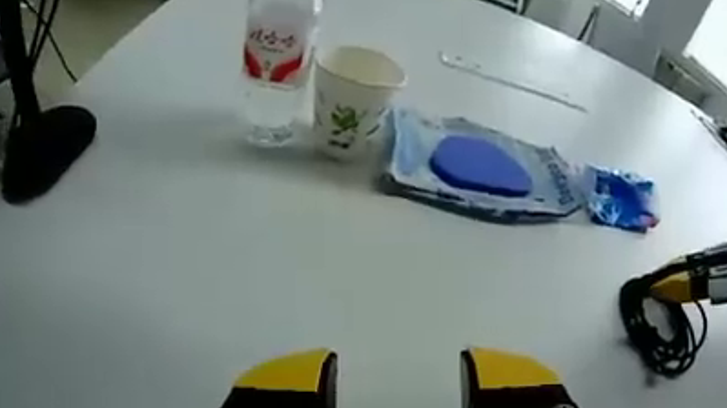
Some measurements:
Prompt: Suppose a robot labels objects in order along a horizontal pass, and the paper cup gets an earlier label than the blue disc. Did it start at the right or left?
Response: left

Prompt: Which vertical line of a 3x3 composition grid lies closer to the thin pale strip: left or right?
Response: right

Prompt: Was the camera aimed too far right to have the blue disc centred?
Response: no

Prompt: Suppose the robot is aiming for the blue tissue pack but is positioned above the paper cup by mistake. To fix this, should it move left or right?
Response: right

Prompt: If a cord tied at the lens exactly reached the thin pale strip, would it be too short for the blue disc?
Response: no

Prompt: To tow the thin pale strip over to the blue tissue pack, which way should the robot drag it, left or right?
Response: right

